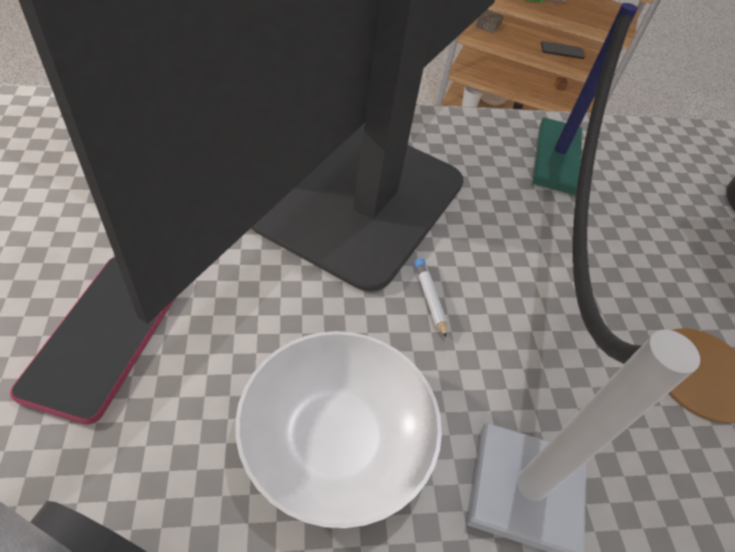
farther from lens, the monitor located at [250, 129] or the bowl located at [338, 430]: The bowl
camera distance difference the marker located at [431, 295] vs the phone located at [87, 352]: 0.075 m
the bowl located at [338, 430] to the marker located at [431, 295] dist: 0.160 m
